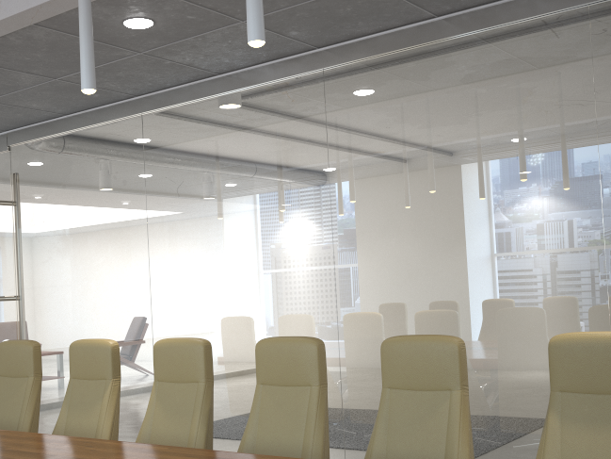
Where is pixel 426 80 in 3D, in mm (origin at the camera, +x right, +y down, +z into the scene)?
(858, -1053, 6021)

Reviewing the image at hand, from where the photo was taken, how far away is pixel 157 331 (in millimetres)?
7478

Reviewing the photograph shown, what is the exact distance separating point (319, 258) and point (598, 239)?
6.86ft

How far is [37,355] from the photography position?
575 centimetres

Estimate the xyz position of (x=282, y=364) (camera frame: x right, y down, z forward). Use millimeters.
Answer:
(-122, 725, 4467)

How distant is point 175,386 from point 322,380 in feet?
3.38

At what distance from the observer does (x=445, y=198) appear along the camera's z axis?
591 centimetres

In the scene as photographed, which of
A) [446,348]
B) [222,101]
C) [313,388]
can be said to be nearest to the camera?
[446,348]

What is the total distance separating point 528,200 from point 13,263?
5.57m

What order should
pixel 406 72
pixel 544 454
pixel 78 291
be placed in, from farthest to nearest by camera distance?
pixel 78 291, pixel 406 72, pixel 544 454

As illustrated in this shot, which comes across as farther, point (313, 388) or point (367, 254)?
point (367, 254)

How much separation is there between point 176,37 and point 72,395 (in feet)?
8.55

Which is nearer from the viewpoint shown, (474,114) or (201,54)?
(474,114)

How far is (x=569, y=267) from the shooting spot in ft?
17.7

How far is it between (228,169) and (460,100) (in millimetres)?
2124

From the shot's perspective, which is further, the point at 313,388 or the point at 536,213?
the point at 536,213

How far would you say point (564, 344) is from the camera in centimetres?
370

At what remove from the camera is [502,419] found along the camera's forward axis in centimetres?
562

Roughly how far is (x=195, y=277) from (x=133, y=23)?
2460 mm

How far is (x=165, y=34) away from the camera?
19.4 ft

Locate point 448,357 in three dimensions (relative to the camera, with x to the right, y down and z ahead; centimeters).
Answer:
(67, 60, 393)

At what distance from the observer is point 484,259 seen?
573 cm

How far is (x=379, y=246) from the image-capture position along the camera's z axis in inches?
244
